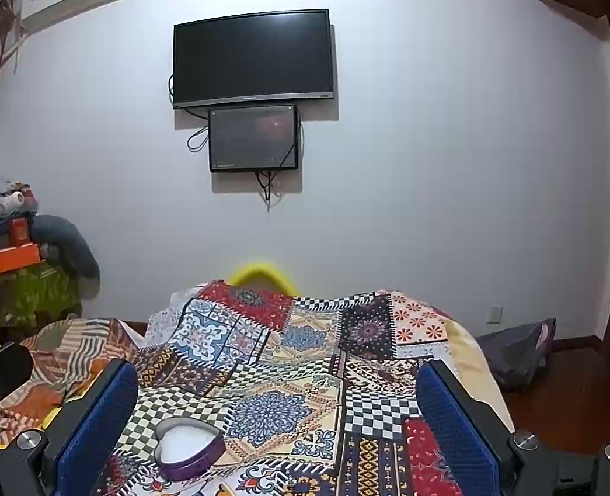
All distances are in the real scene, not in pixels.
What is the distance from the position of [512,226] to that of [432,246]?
45.9 cm

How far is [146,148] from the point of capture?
161.1cm

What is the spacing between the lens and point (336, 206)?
163.4 cm

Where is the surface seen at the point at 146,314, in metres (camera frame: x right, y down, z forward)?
(-0.846, 0.352, 1.777)

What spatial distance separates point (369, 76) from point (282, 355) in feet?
4.264

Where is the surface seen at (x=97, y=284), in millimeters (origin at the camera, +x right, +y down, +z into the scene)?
(-1145, 192, 1761)

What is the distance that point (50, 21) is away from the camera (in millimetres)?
1457

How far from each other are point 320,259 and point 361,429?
1.255m

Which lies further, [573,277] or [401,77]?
[573,277]

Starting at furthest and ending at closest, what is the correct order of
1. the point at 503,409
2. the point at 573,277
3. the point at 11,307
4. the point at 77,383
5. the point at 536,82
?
1. the point at 573,277
2. the point at 536,82
3. the point at 11,307
4. the point at 77,383
5. the point at 503,409

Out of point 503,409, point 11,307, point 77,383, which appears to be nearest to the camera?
point 503,409

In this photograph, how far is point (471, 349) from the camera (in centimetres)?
77.8

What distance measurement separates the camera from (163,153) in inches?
63.58

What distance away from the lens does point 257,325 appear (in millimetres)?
901

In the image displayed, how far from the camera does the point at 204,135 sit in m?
1.595

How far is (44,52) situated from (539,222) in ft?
9.675

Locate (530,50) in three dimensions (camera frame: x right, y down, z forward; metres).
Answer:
(1.209, -1.046, 1.418)

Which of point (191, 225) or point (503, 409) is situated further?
point (191, 225)

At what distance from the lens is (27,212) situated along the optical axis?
136.4 cm

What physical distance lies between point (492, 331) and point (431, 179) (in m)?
0.883

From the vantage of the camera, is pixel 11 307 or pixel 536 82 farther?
pixel 536 82

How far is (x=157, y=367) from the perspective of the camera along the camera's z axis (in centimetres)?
65.4

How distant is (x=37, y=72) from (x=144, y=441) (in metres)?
2.204
